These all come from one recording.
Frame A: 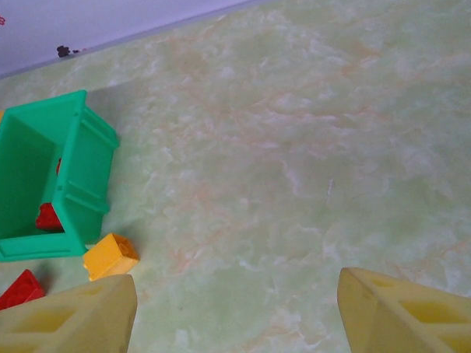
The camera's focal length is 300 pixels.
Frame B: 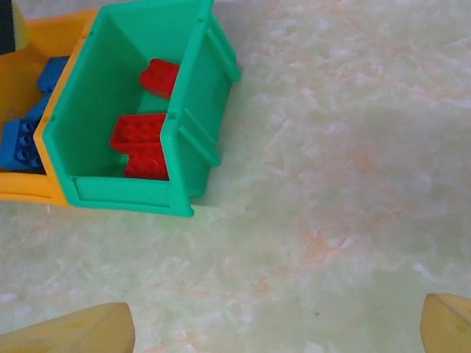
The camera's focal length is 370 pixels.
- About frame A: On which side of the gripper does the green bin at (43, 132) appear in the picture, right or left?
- Left.
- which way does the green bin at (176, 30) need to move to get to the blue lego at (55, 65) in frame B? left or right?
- Left.
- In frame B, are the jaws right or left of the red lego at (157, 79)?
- Right.
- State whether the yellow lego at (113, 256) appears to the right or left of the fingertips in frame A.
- Left.
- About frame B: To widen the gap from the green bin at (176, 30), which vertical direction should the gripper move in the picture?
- Down.
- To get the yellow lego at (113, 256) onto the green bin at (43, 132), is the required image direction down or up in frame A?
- Up.
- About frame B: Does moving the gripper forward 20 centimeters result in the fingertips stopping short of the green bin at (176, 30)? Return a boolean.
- True
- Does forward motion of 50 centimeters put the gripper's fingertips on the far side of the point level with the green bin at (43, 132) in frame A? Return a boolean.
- True
